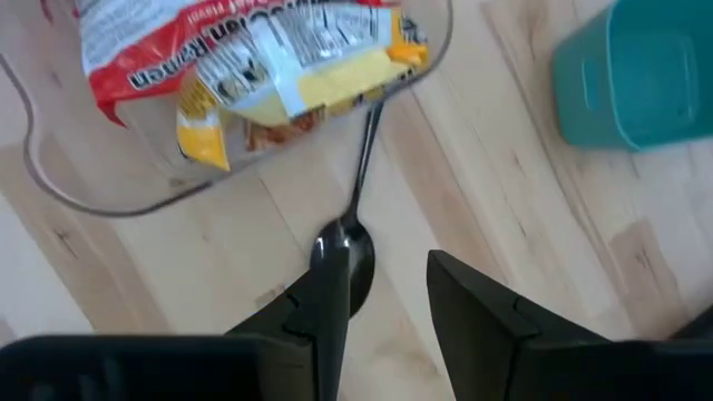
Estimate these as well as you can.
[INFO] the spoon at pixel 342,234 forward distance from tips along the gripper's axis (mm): 124
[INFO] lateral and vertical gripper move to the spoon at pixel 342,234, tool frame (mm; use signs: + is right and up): [-20, -50]
